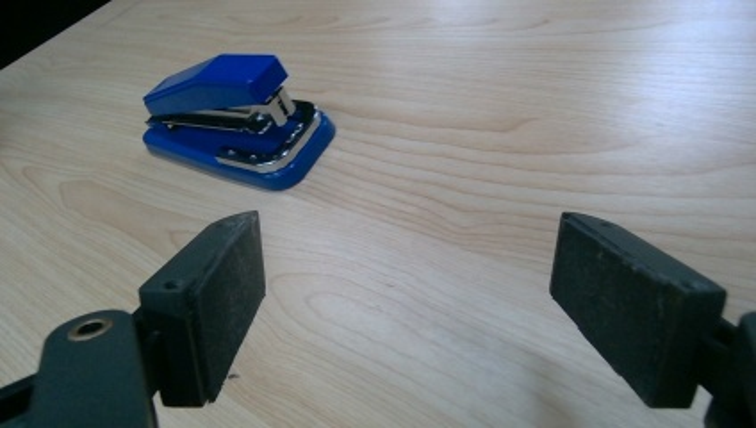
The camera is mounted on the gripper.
the blue stapler longest visible dimension (m) = 0.11
depth of the blue stapler (m) = 0.22
